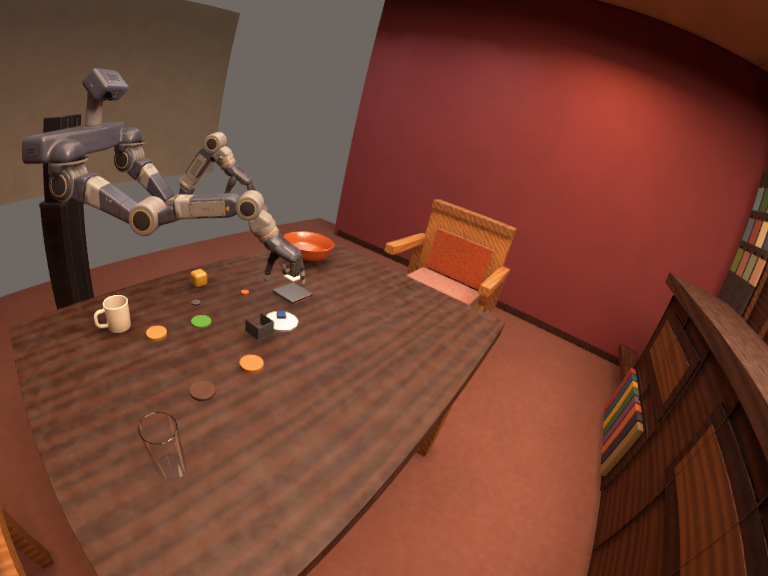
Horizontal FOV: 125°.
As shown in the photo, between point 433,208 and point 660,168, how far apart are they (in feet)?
6.710

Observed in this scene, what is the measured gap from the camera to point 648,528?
2.786 feet

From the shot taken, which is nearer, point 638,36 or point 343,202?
point 638,36

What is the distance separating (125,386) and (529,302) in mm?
3221

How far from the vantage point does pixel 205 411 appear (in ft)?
2.145

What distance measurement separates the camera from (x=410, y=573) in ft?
3.382

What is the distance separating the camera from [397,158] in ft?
11.500

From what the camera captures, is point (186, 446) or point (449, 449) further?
point (449, 449)

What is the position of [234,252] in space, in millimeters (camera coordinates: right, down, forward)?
(-1441, -342, 3174)

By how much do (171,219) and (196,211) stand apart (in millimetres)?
76

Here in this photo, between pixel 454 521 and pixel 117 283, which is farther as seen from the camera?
pixel 117 283

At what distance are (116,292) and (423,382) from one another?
100.6 cm

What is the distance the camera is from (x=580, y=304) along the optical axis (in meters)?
2.896

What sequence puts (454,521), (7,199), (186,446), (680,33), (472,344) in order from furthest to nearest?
1. (7,199)
2. (680,33)
3. (454,521)
4. (472,344)
5. (186,446)

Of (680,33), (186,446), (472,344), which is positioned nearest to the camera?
(186,446)

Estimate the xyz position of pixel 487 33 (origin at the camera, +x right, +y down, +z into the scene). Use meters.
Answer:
(0.975, -2.398, 2.614)

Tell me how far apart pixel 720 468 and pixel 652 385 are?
100.4cm

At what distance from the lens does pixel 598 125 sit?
238.6 centimetres

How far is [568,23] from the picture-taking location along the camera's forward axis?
86.43 inches

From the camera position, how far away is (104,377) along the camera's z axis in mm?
625

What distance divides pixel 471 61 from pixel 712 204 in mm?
2547

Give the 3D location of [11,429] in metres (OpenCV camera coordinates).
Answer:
(-1.796, 0.682, 0.902)

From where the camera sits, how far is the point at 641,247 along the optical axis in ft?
8.075
